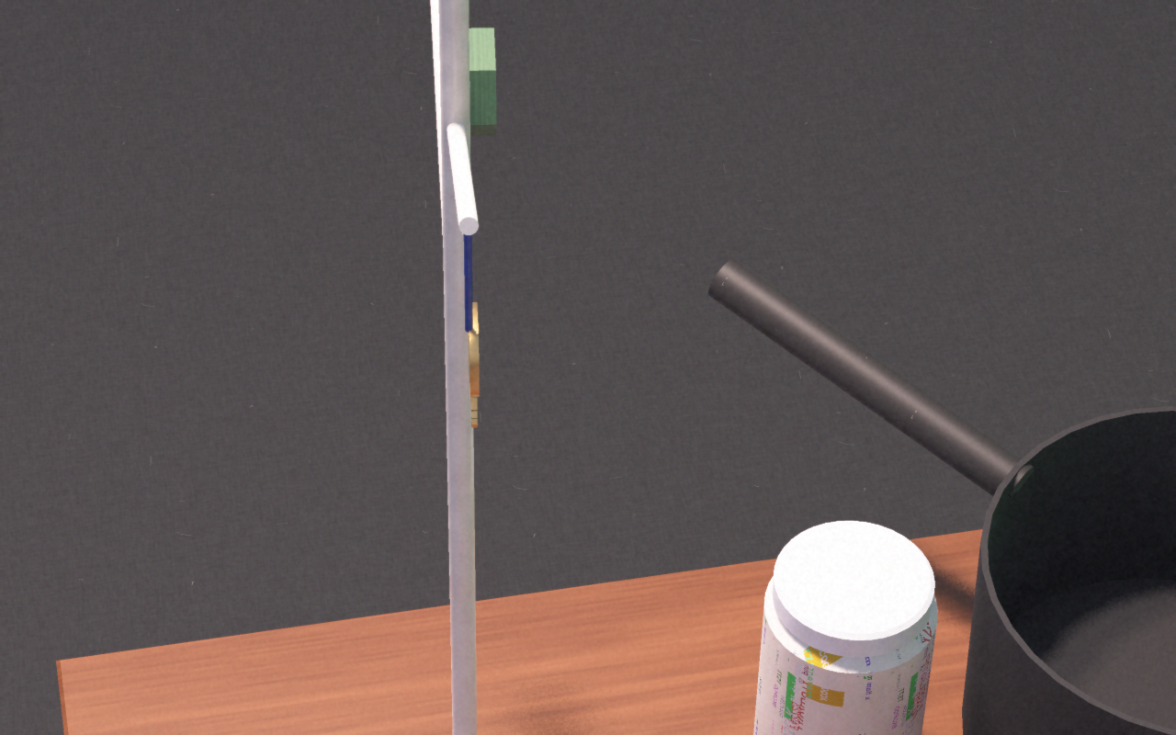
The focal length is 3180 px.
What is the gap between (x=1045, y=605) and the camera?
59.97 inches

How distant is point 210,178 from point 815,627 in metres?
1.582

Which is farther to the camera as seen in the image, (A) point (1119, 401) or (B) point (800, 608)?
(A) point (1119, 401)

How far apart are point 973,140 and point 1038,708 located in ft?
5.188

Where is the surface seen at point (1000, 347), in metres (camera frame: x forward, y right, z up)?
(2.700, 0.350, 0.017)

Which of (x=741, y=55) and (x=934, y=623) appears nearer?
(x=934, y=623)

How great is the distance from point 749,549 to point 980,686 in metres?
1.111

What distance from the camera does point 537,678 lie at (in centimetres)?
149.0

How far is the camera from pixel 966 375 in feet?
8.777

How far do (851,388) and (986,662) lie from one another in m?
0.146

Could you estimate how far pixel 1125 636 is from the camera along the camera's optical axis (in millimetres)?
1510

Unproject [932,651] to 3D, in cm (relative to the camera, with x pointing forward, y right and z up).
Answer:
(138.2, 15.0, -12.4)

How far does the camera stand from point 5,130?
2886 mm

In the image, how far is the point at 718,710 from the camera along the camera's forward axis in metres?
1.478

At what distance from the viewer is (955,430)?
1444 millimetres

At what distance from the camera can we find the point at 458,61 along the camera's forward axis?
1.083 meters

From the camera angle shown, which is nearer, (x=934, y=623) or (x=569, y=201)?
(x=934, y=623)
